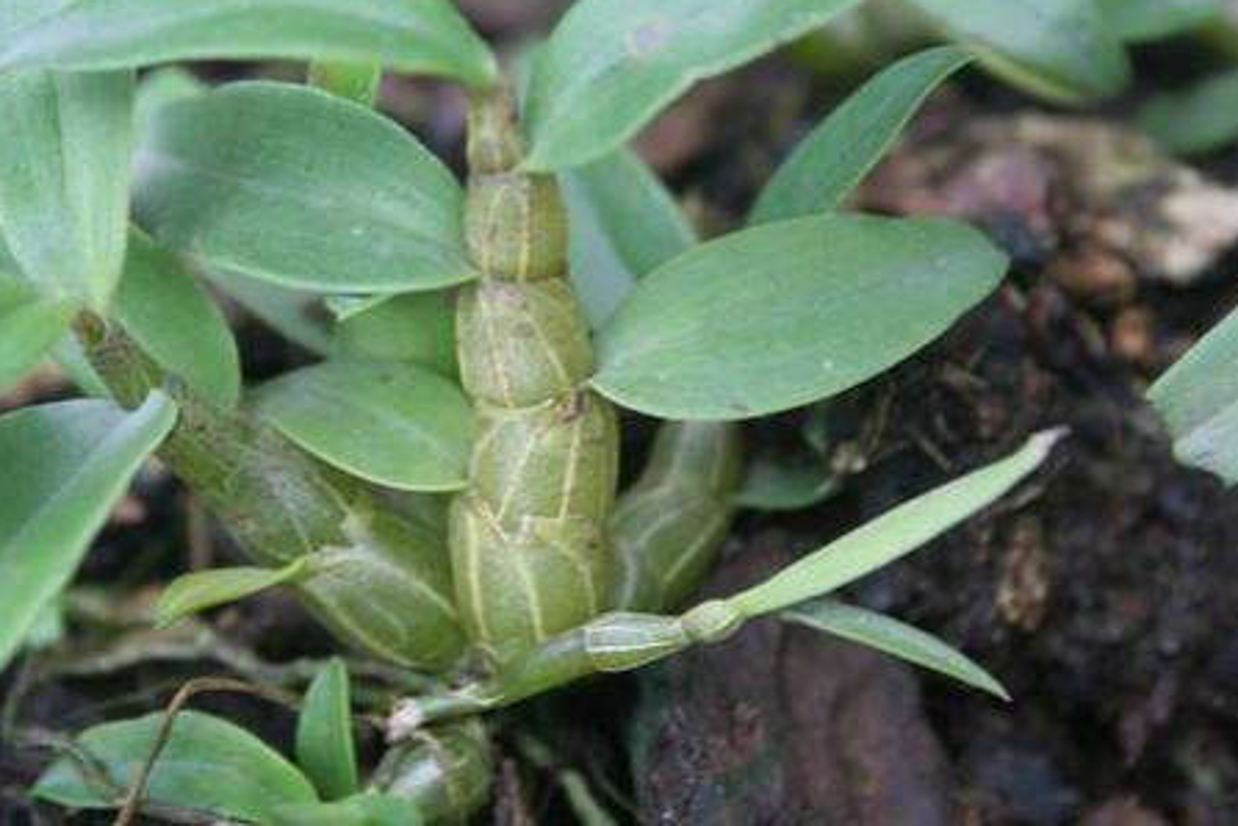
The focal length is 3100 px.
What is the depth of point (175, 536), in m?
0.465
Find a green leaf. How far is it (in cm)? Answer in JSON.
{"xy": [258, 20], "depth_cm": 34.4}
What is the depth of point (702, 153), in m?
0.514
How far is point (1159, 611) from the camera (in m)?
0.435
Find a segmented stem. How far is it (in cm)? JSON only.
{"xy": [527, 414], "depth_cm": 38.6}
